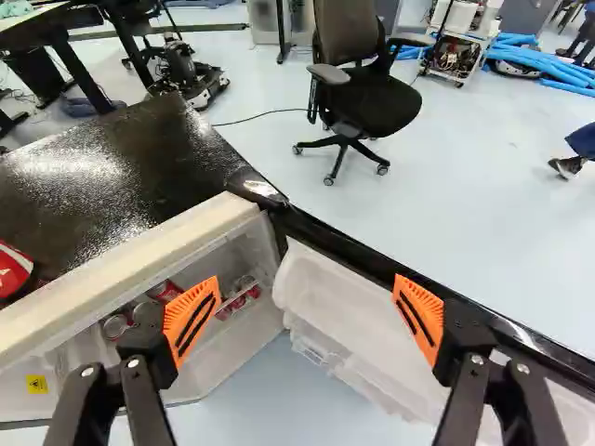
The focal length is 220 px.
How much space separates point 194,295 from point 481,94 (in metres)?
3.013

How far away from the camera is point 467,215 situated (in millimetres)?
1293

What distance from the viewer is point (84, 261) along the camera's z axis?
25.2 cm

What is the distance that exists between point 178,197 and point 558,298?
1.577 m

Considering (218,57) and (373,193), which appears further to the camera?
(218,57)

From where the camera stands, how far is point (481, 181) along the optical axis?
1.445m

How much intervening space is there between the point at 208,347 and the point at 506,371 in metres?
0.903

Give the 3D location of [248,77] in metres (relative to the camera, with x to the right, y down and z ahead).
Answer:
(-0.613, -1.631, 2.328)

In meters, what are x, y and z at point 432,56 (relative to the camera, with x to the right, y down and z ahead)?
(1.242, -1.738, 2.154)

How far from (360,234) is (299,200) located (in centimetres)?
42.1

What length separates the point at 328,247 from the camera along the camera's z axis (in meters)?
0.275

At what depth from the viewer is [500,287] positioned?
1.047 m

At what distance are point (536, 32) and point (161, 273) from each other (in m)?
4.293

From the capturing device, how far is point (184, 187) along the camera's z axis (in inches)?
12.46

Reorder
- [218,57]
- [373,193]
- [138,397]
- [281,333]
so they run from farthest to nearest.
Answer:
[218,57], [373,193], [281,333], [138,397]

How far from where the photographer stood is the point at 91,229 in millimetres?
277

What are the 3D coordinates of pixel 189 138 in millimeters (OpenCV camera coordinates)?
(-203, -161, 382)

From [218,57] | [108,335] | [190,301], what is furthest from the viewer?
[218,57]

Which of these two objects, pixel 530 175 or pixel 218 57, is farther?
pixel 218 57

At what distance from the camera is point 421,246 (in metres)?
1.175

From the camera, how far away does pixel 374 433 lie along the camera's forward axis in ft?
2.496

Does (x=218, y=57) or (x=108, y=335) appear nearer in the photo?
(x=108, y=335)

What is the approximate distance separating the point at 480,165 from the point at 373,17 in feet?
3.797
